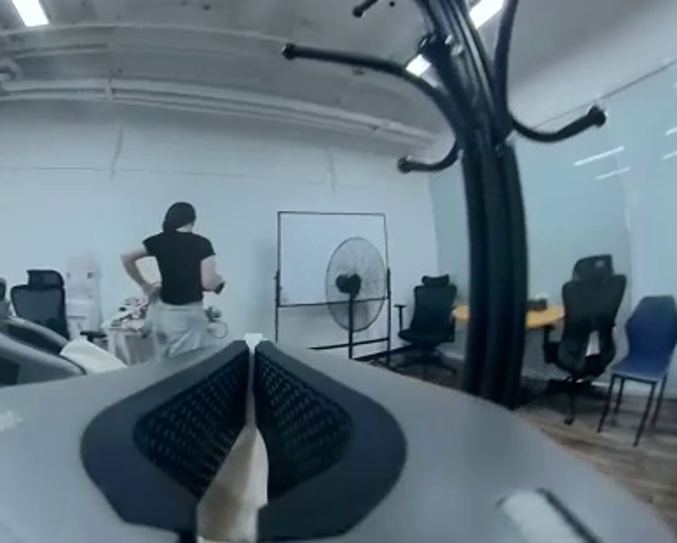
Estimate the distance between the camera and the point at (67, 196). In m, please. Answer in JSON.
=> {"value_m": 1.52}
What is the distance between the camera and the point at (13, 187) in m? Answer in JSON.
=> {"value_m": 1.17}
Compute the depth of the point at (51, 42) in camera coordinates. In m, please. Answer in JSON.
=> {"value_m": 0.85}
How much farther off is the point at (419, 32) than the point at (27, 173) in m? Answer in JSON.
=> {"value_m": 1.04}
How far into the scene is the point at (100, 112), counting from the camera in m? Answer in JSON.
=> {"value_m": 1.60}
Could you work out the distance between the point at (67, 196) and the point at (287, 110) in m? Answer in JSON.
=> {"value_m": 2.33}
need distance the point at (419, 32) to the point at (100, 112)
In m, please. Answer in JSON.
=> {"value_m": 3.64}
